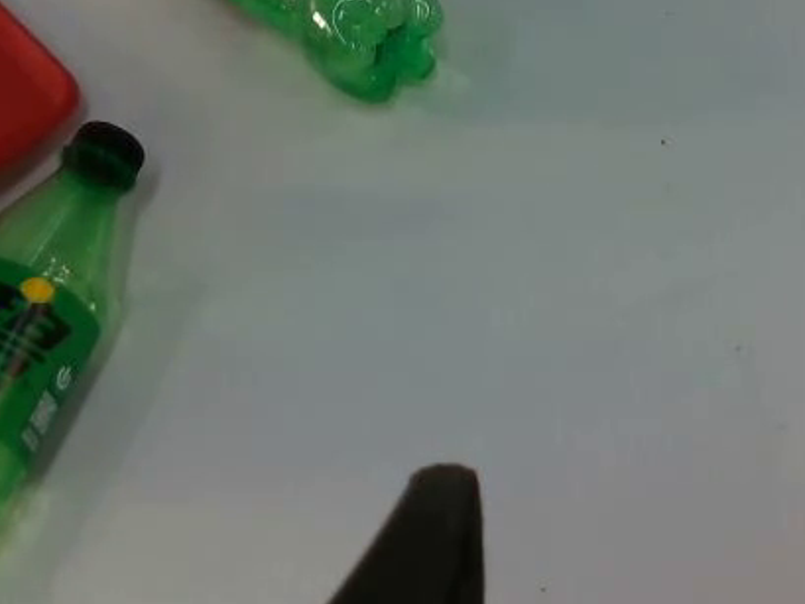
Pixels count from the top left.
Question: If objects were handed over in order from the top of the image to the bottom, which of the black cap @ column 105, row 152 or the green bottle @ column 363, row 16 would be handed over first? Answer in JSON.
Answer: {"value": "the green bottle"}

Question: Sweeping your gaze down the frame from its upper edge, which would you notice first, the green bottle @ column 363, row 16 or the black cap @ column 105, row 152? Answer in JSON.
Answer: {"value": "the green bottle"}

Question: Lit by the same flash from equal distance, which of the green bottle @ column 363, row 16 or the black cap @ column 105, row 152 would block more of the light? Answer in JSON.
Answer: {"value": "the green bottle"}

Question: If the black cap @ column 105, row 152 were shoved to the right across the picture, would it head toward the edge or the middle? Answer in JSON.
Answer: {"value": "the middle"}

